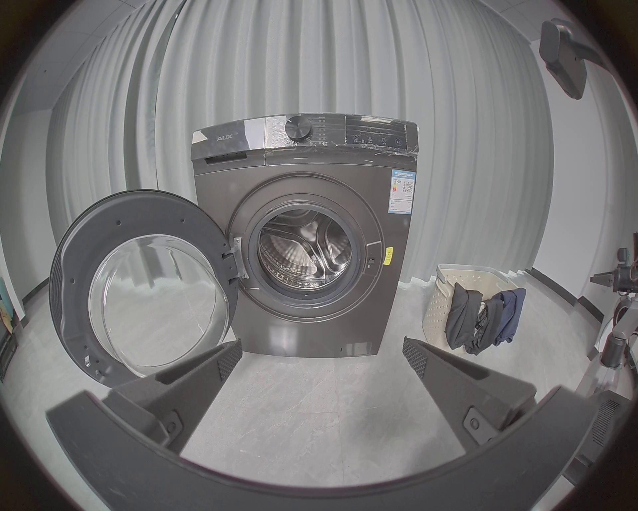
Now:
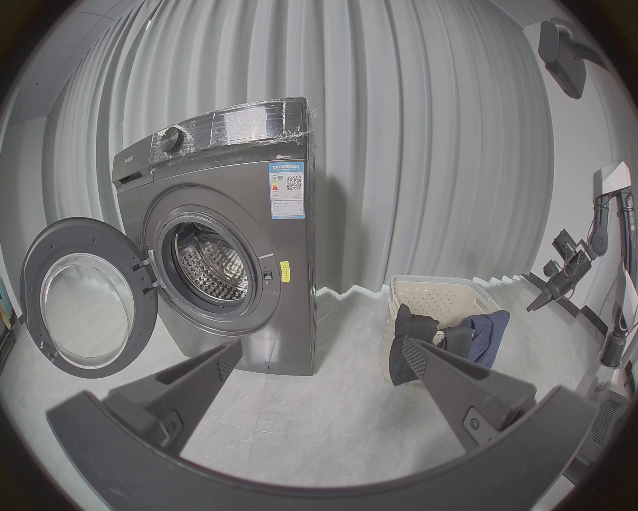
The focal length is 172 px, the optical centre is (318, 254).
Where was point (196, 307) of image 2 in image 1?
[282, 296]
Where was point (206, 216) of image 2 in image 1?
[324, 206]
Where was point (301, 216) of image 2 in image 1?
[408, 212]
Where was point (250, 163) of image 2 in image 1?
[378, 166]
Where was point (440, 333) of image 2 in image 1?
[482, 304]
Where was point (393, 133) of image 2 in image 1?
[428, 145]
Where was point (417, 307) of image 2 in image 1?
hidden
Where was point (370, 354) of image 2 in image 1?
[416, 334]
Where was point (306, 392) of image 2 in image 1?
[373, 369]
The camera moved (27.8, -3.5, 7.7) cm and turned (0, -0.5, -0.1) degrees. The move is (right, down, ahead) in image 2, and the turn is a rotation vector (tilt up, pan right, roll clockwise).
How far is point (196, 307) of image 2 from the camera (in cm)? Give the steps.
Same point in image 1: (282, 296)
Lens distortion: too large to triangulate
Depth ≈ 46.3 cm
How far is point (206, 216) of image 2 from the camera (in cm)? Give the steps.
Same point in image 1: (324, 206)
Lens distortion: too large to triangulate
Depth ≈ 34.7 cm
